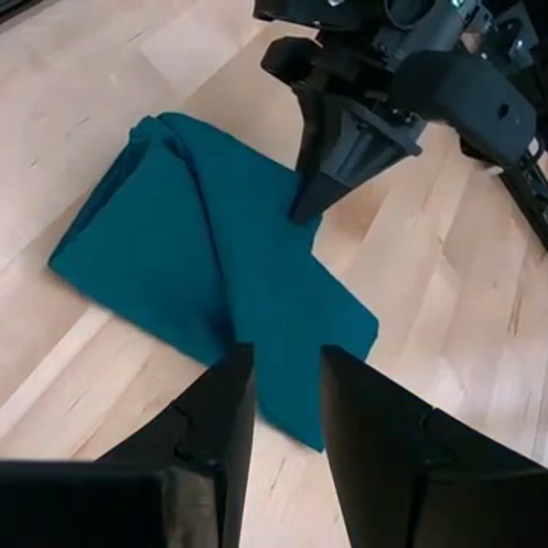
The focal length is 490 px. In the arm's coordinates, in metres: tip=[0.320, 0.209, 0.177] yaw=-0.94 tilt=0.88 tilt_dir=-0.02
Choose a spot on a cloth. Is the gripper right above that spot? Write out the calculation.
Cloth: at (184, 251)
Spot straight below the gripper: (45, 407)
Offset right in the image ≈ 0.068 m
Offset up in the image ≈ 0.095 m
Image right, in the arm's axes = (cos(yaw), sin(yaw)) = (cos(-0.94), sin(-0.94)) = (0.590, -0.808)
Image up, in the arm's axes = (-sin(yaw), cos(yaw)) = (0.808, 0.590)
Move = offset right × image right + offset up × image up = 0.068 × (0.590, -0.808) + 0.095 × (0.808, 0.590) = (0.117, 0.001) m
Goal = tip + move = (0.320, 0.209) + (0.117, 0.001) = (0.437, 0.210) m
Length of the move = √(0.117² + 0.001²) = 0.117 m
Lined up (within 0.02 m)? 0.117 ≥ 0.02, so no
